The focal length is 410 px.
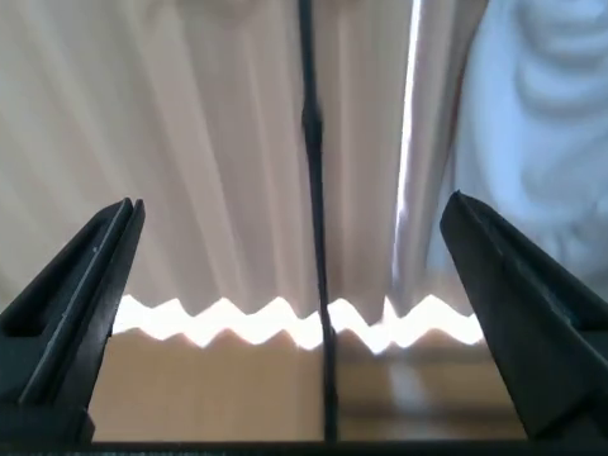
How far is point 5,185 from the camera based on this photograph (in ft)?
3.428

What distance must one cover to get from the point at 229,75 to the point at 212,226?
0.428 m

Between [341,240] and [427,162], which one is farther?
[341,240]

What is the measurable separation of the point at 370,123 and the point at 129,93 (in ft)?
1.653

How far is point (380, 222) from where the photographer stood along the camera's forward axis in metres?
1.030

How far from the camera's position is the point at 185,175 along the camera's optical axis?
3.209 ft

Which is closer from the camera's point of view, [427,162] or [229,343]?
[427,162]

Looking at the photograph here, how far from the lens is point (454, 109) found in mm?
795

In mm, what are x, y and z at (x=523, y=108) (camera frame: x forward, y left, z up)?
(696, -347, 191)

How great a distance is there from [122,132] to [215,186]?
0.245 m

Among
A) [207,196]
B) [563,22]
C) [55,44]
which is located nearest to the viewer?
[563,22]

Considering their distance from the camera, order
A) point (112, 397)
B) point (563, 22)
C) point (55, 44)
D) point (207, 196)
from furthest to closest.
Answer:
point (112, 397), point (207, 196), point (55, 44), point (563, 22)

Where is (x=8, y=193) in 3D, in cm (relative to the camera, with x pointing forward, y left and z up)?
(106.5, 82.3, 9.8)

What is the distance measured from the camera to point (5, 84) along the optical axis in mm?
833

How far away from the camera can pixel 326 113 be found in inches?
33.81

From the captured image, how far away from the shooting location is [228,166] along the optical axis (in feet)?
3.047

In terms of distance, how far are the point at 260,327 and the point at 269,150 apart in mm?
699

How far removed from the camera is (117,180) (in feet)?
3.305

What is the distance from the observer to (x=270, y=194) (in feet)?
3.364

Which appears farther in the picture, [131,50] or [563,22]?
[131,50]

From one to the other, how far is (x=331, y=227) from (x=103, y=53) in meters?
0.672

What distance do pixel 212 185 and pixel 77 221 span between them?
463mm

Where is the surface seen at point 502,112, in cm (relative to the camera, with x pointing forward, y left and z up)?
(71.8, -32.4, 19.2)
